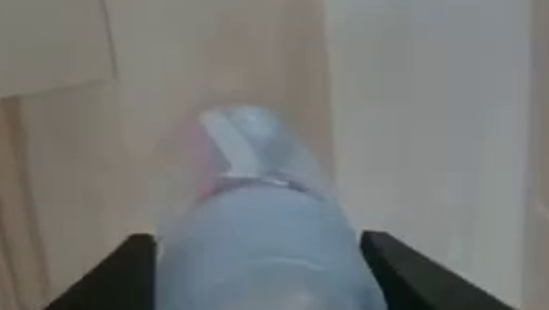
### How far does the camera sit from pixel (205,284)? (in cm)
roughly 8.7 centimeters

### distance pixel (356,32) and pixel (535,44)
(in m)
roughly 0.042 meters

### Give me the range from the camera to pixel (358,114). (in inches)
roughly 6.0 inches

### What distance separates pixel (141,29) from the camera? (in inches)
roughly 5.3 inches

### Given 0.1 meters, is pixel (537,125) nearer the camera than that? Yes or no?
no

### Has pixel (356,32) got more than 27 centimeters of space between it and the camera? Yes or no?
no

